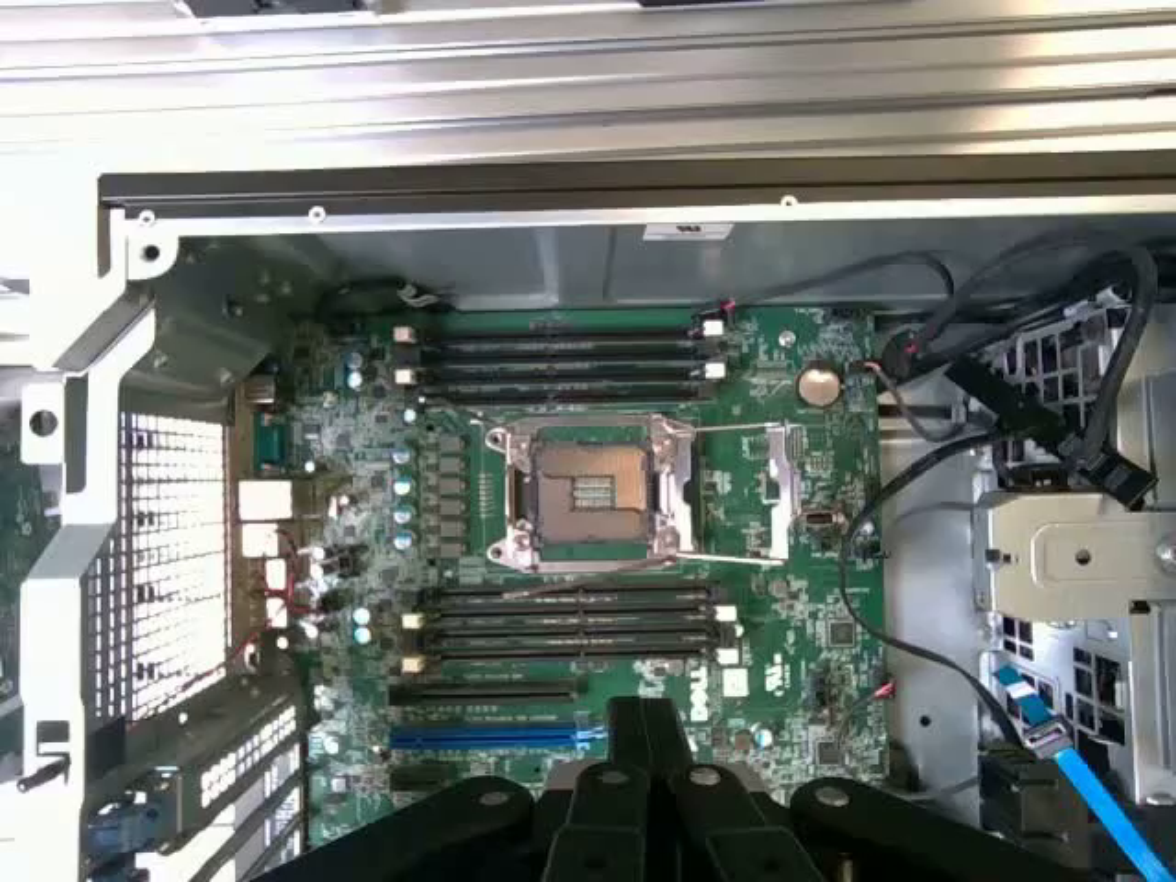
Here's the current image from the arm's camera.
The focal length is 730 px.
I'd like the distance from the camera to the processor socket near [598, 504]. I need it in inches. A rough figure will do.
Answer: About 14 in.
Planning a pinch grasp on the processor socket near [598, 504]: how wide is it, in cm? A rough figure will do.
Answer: roughly 9 cm
